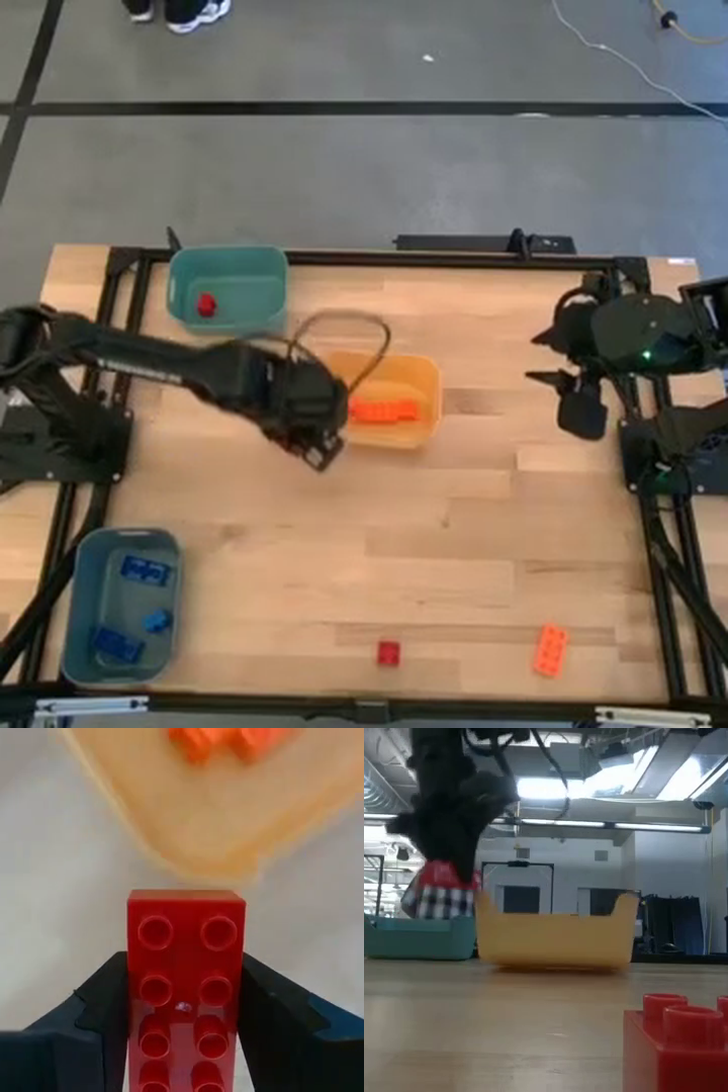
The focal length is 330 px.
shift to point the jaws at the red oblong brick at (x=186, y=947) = 0 millimetres to the right and 18 millimetres up.
